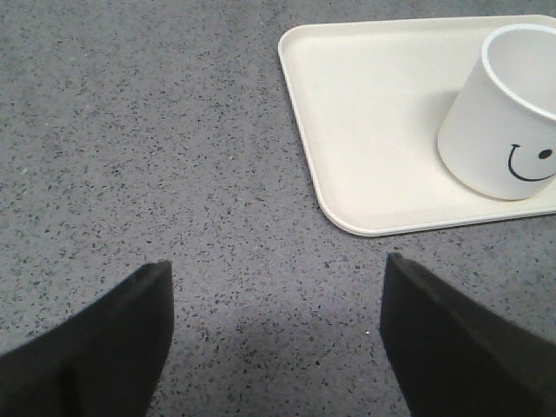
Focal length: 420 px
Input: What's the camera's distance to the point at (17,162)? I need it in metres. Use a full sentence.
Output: From the lens, the point at (17,162) is about 0.302 m away.
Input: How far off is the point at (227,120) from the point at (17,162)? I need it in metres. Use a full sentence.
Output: The estimated distance from the point at (227,120) to the point at (17,162) is 0.152 m.
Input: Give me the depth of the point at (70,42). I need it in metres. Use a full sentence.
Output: The estimated depth of the point at (70,42) from the camera is 0.376 m.
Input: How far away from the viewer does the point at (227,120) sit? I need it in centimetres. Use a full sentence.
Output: Seen from the camera, the point at (227,120) lies at a depth of 34.1 cm.
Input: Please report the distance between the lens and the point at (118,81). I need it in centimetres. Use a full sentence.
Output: Measured from the camera, the point at (118,81) is 35.5 cm away.
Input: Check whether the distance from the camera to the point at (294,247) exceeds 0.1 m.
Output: yes
